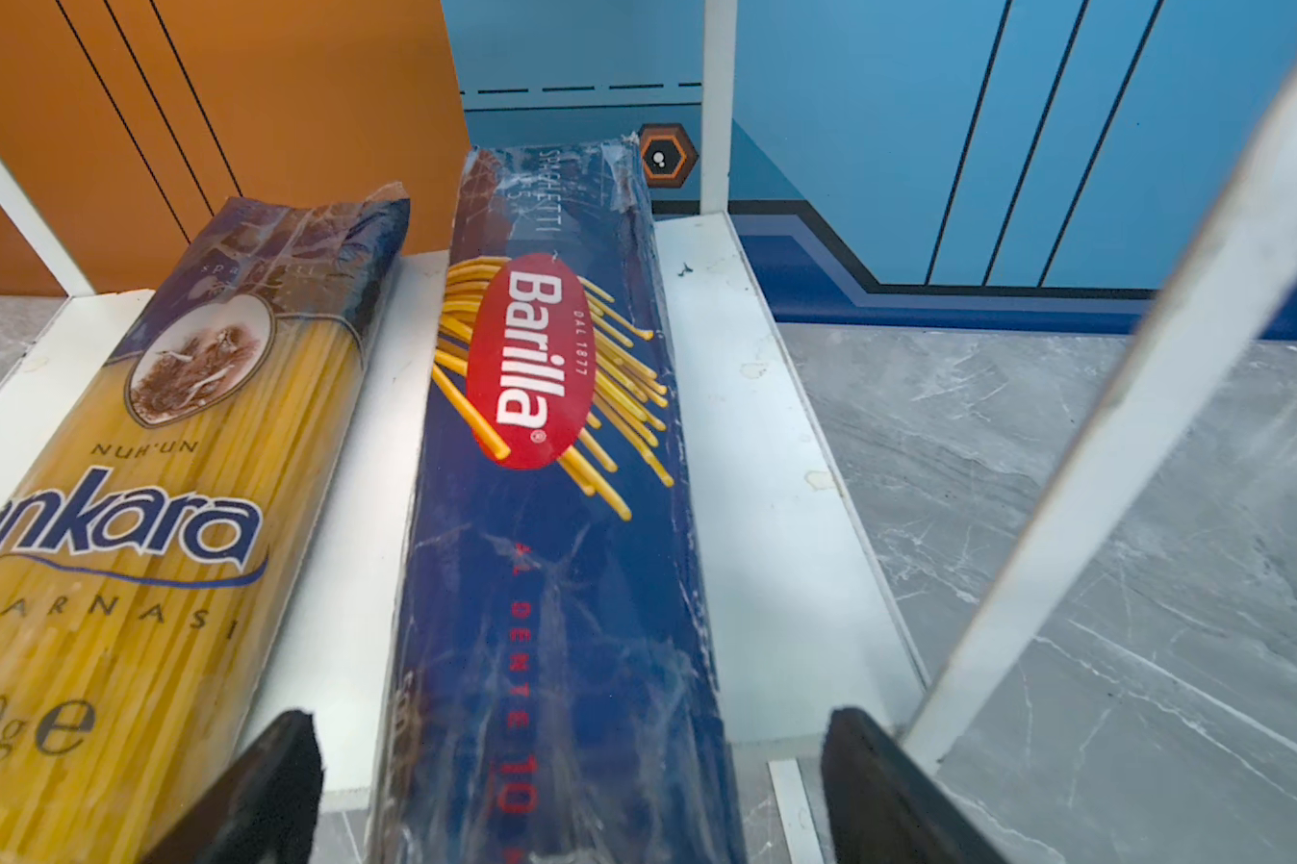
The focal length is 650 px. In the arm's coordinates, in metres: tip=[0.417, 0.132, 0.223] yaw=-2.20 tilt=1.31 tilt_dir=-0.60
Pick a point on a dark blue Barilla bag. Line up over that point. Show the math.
Dark blue Barilla bag: pixel (546, 512)
Where the gripper would land: (589, 754)
Gap right in the image ≈ -0.009 m
Gap up in the image ≈ 0.041 m
Image right, in the arm's axes = (cos(yaw), sin(yaw)) = (cos(-2.20), sin(-2.20)) = (-0.589, -0.808)
Image up, in the arm's axes = (-sin(yaw), cos(yaw)) = (0.808, -0.589)
Move = gap right × image right + gap up × image up = -0.009 × (-0.589, -0.808) + 0.041 × (0.808, -0.589) = (0.038, -0.017) m
Target = tip + move = (0.417, 0.132) + (0.038, -0.017) = (0.455, 0.115) m
Length of the move = √(0.038² + (-0.017)²) = 0.042 m
Lined up to begin with (within 0.02 m)? 0.042 ≥ 0.02, so no
